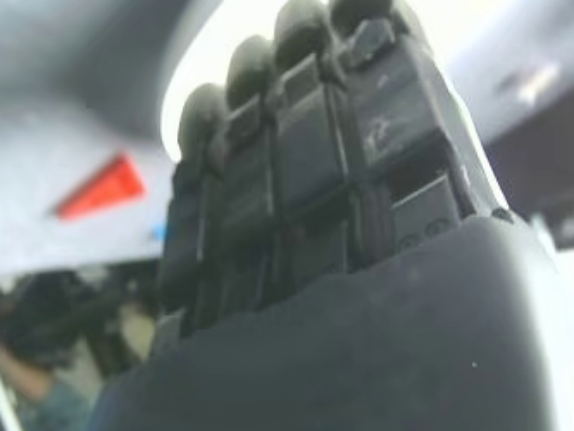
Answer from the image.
* **farthest of the spot at [121, 150] and the spot at [99, 118]:** the spot at [121, 150]
* **closer one (the spot at [114, 85], the spot at [116, 0]):** the spot at [116, 0]
* **viewer distance to the spot at [61, 28]:** 0.176 m
* **sensor-to-spot at [23, 21] distance:** 0.164 m
* **direct distance the spot at [116, 0]–the spot at [121, 150]:** 0.106 m
